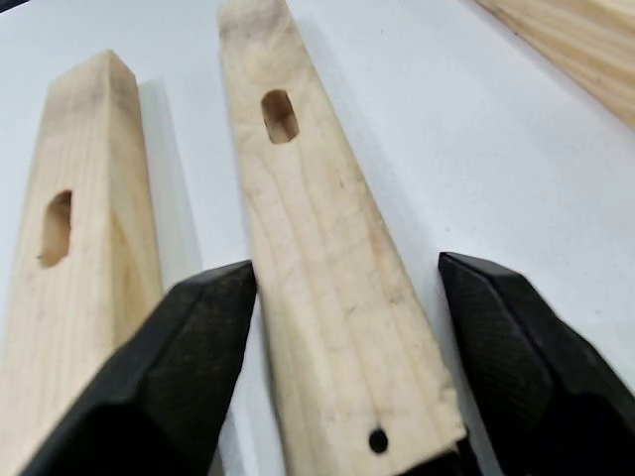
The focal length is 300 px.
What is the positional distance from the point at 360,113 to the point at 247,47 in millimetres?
55

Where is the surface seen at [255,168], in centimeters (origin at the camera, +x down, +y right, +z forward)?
(-2.9, -2.5, 10.1)

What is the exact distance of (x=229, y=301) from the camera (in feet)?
0.260

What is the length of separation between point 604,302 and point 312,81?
0.120m

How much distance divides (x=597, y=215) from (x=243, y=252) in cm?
12.2

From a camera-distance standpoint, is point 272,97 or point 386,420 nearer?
point 386,420

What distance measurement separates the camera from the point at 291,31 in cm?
12.6

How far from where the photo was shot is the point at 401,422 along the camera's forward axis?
0.063 m

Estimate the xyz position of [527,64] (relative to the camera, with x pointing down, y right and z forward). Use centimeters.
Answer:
(-8.4, 8.7, 13.2)

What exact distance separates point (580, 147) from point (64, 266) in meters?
0.181

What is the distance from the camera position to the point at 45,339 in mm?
83

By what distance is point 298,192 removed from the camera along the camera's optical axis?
9.5 cm

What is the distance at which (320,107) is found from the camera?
0.107 metres

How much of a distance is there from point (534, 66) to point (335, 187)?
0.375 ft

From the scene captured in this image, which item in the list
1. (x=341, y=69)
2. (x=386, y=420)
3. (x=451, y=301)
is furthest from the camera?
(x=341, y=69)

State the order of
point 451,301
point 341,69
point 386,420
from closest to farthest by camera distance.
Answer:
point 386,420 → point 451,301 → point 341,69

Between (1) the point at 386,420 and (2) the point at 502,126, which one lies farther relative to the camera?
(2) the point at 502,126

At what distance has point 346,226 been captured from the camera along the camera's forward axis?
87 mm

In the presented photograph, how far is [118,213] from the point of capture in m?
0.107

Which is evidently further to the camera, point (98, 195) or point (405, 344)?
point (98, 195)

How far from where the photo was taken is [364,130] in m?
0.130

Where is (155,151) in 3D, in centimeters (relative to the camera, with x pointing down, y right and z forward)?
(-4.9, -8.3, 14.3)

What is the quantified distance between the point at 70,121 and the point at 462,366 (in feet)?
0.586
